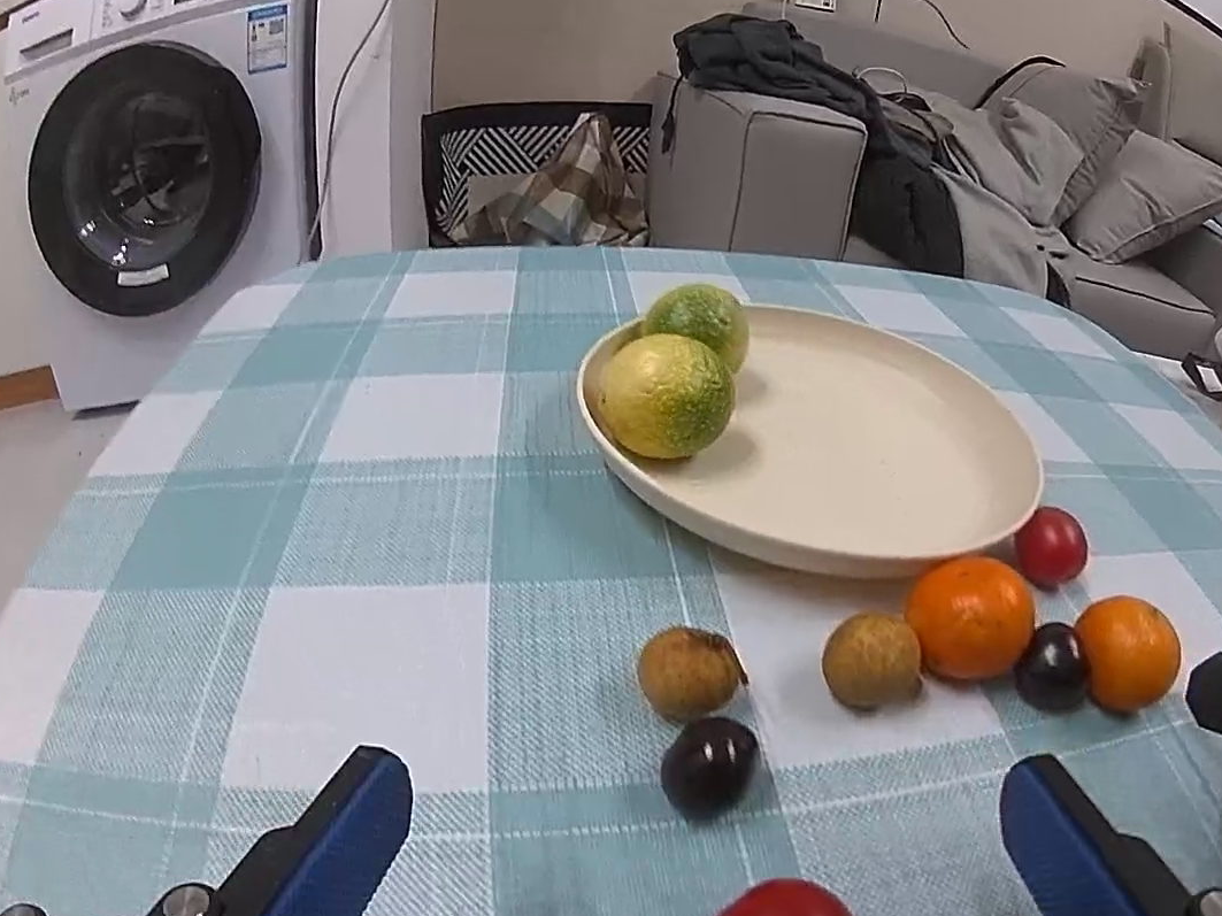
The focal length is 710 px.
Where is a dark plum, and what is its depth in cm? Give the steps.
Pixel: (709, 767)
Endpoints: (677, 810), (742, 723)
Span in pixels = √((742 - 677)² + (810 - 723)²) = 109 px
Real span ≈ 2.5 cm
Distance from the camera = focal length · real span / span in pixels = 710 · 2.5 / 109 = 16.3 cm
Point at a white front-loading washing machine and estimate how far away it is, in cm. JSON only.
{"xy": [161, 163], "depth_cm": 75.6}
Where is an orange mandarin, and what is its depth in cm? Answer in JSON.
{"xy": [971, 617], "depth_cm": 19.1}
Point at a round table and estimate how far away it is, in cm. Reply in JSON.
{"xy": [287, 566], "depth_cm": 20.5}
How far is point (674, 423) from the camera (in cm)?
23.7
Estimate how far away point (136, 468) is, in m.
0.23
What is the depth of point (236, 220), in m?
0.77
